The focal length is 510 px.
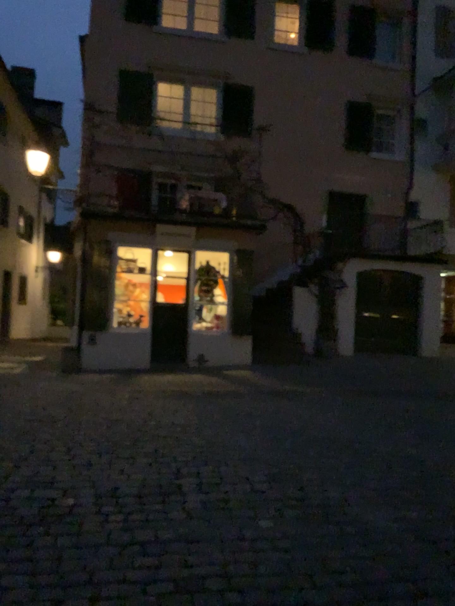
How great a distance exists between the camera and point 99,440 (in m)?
4.64

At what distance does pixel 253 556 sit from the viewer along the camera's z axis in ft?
8.57

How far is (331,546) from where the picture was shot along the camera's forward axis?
2727 mm

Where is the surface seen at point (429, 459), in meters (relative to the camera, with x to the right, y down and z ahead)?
(1.69, 1.36, 4.26)

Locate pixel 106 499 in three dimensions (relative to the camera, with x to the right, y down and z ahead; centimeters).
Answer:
(-77, 130, 327)

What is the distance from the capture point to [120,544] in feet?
8.80

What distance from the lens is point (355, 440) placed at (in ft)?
15.5

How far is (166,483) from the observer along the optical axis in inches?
141

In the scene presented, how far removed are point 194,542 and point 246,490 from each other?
0.81m

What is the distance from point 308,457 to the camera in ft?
13.9

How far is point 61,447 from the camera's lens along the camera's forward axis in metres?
4.40

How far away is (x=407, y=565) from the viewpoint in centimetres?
256

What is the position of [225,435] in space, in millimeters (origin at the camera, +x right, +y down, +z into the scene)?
(-14, 1321, 4828)

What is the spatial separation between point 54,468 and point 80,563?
149 centimetres
